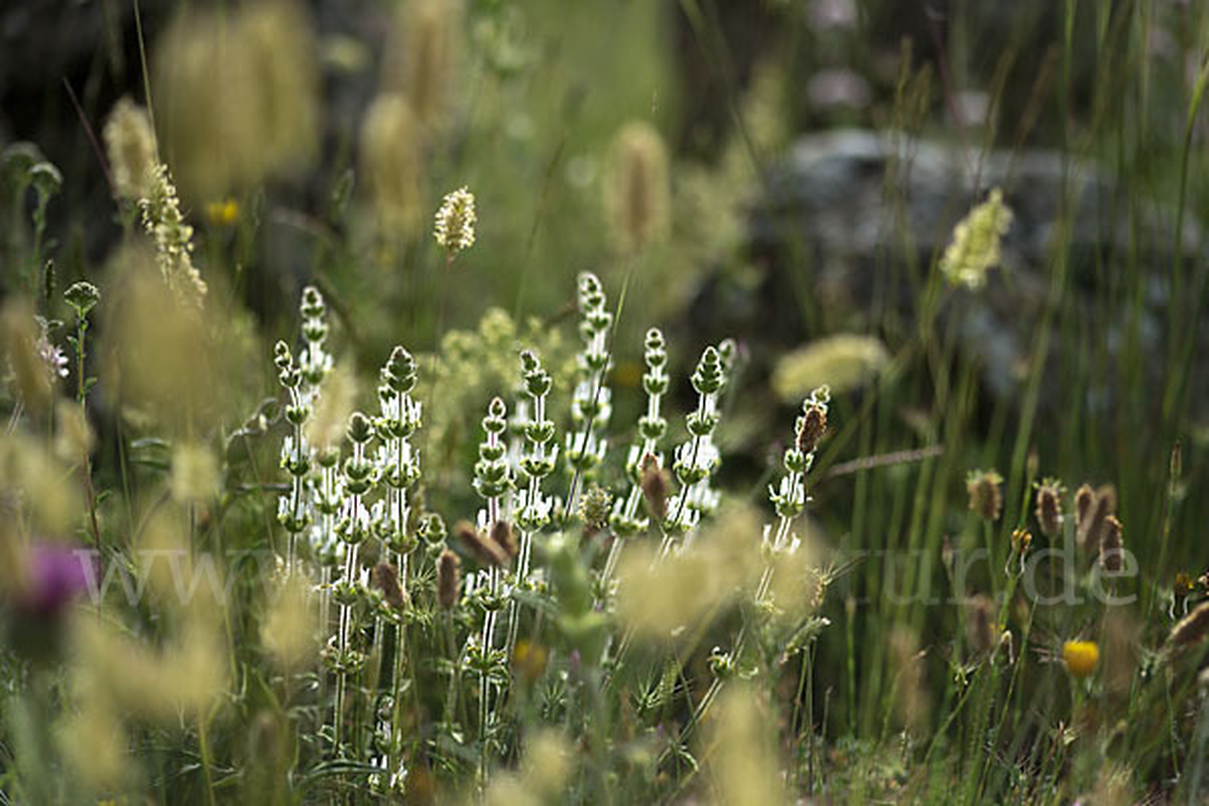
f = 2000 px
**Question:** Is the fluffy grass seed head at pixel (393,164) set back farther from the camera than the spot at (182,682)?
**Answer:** yes

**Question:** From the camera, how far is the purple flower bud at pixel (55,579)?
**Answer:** 17.7 in

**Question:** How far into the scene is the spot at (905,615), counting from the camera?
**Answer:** 27.3 in

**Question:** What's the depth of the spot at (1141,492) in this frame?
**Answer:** 27.7 in

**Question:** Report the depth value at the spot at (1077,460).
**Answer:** 28.3 in

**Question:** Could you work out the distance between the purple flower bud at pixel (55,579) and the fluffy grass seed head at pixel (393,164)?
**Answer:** 5.6 in

